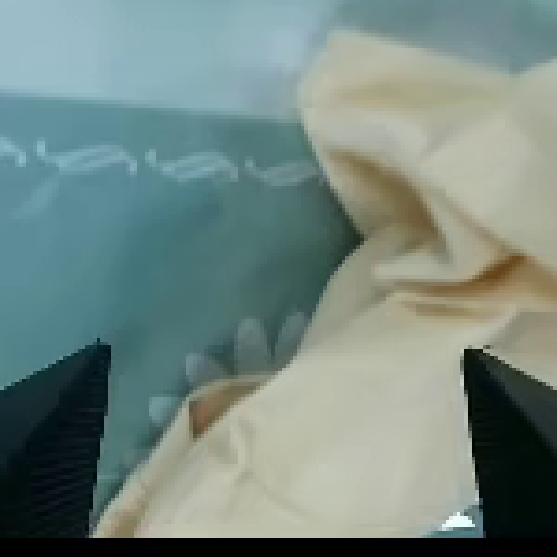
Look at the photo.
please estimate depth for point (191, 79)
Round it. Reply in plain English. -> About 0.28 m.
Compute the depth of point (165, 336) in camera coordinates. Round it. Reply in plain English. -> It's 0.30 m away.
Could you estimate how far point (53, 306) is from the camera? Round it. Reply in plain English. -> The camera is 0.28 m from point (53, 306).
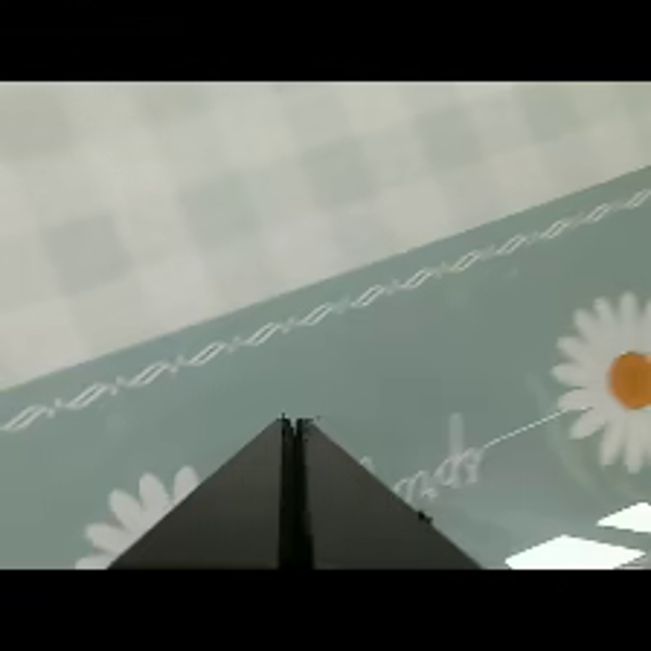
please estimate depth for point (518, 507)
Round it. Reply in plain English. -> About 0.43 m.
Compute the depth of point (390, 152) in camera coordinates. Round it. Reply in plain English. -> It's 0.42 m away.
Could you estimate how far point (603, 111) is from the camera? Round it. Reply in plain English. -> The camera is 0.46 m from point (603, 111).
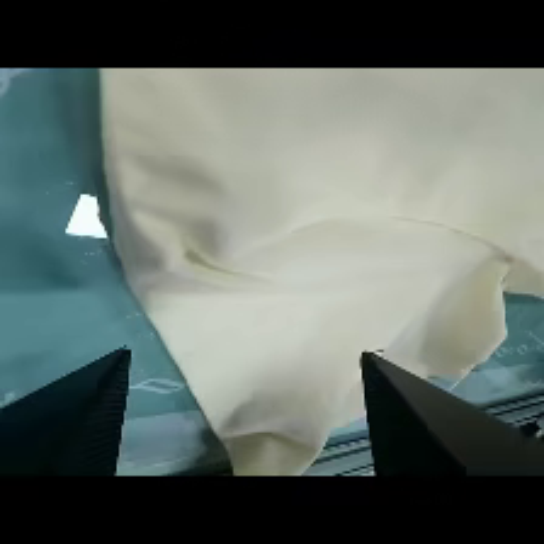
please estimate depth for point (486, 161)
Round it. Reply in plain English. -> About 0.23 m.
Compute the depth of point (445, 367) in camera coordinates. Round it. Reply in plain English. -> It's 0.31 m away.
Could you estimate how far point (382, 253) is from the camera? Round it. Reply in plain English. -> The camera is 0.23 m from point (382, 253).
